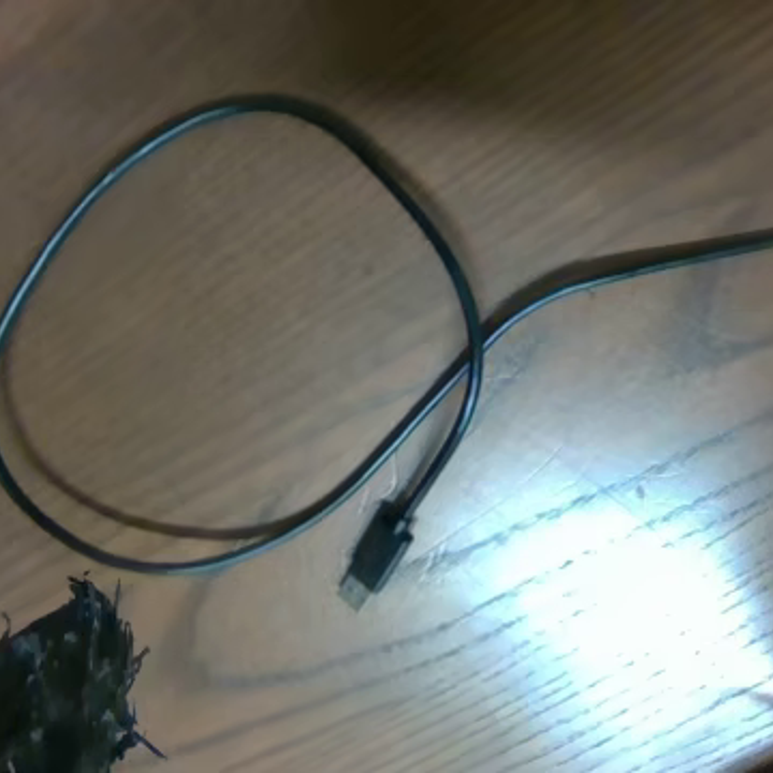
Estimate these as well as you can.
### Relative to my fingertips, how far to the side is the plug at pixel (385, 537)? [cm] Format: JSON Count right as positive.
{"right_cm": -2.6}

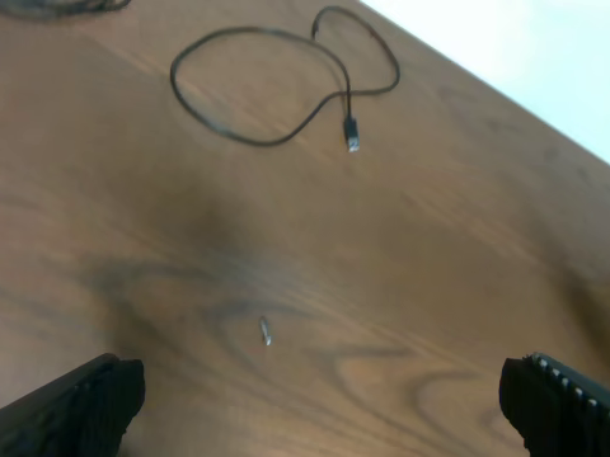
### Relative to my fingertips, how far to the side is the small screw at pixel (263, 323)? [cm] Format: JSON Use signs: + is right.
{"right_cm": -5.2}

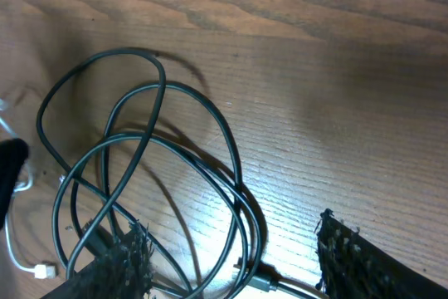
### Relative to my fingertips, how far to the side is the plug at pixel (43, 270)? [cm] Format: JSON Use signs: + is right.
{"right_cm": -19.8}

